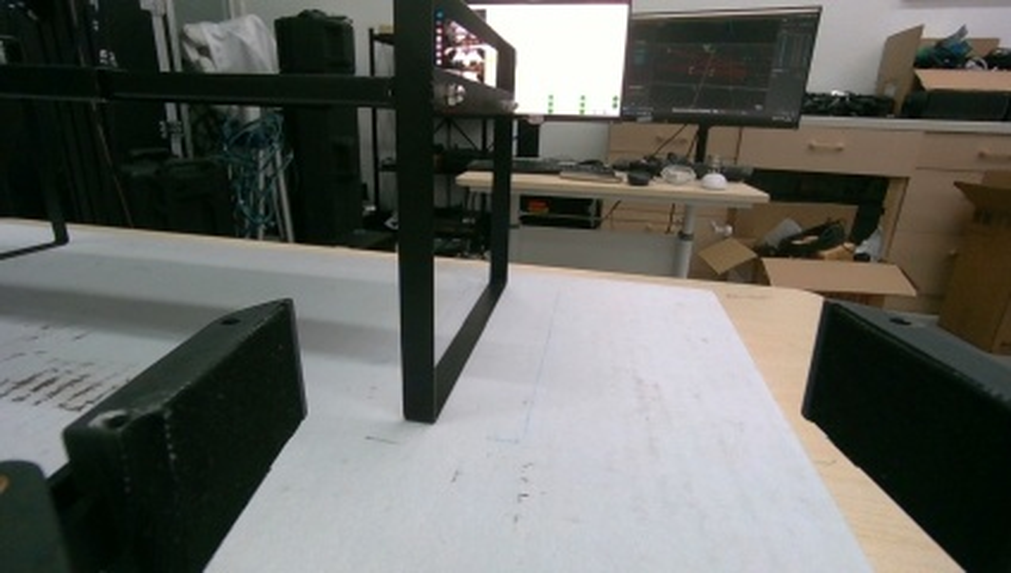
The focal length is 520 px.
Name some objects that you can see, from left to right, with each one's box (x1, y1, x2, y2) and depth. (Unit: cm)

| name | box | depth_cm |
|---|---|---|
| black metal frame | [0, 0, 515, 423] | 19.0 |
| wooden desk | [0, 227, 956, 573] | 22.7 |
| black storage case | [122, 150, 236, 236] | 178.1 |
| black storage case | [274, 10, 365, 246] | 240.3 |
| computer monitor | [441, 0, 629, 122] | 156.2 |
| wooden desk | [455, 172, 768, 277] | 126.6 |
| black keyboard | [467, 158, 563, 174] | 155.8 |
| black keyboard | [558, 165, 622, 184] | 146.2 |
| wooden drawer cabinet | [608, 124, 742, 162] | 235.6 |
| computer monitor | [620, 7, 820, 129] | 153.5 |
| cardboard box | [699, 203, 916, 306] | 206.4 |
| wooden drawer cabinet | [739, 127, 923, 177] | 218.3 |
| cardboard box | [877, 26, 1011, 115] | 224.5 |
| black storage case | [904, 91, 1011, 122] | 208.9 |
| wooden drawer cabinet | [918, 134, 1011, 172] | 205.3 |
| cardboard box | [939, 172, 1011, 356] | 198.5 |

